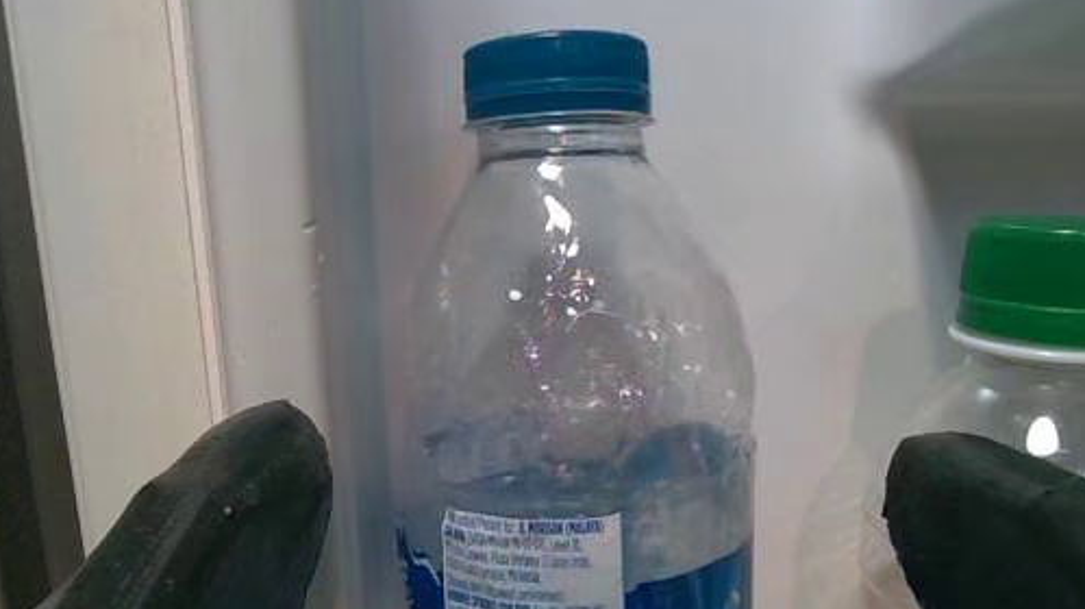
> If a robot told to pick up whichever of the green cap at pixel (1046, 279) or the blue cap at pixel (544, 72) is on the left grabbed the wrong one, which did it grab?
the green cap
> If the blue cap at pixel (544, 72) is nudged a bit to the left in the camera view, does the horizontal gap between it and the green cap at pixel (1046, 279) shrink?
no
